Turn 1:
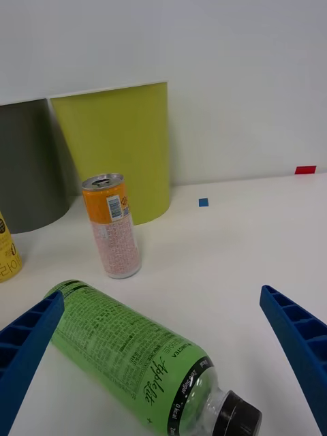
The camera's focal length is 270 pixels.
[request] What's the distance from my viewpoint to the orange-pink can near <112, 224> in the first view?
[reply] Approximately 31.9 centimetres.
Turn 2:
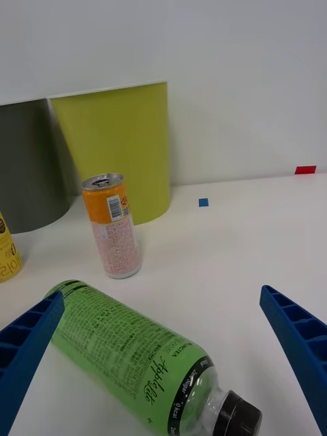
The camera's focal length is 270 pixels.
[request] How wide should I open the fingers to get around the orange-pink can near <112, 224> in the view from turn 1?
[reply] Approximately 4.9 centimetres.
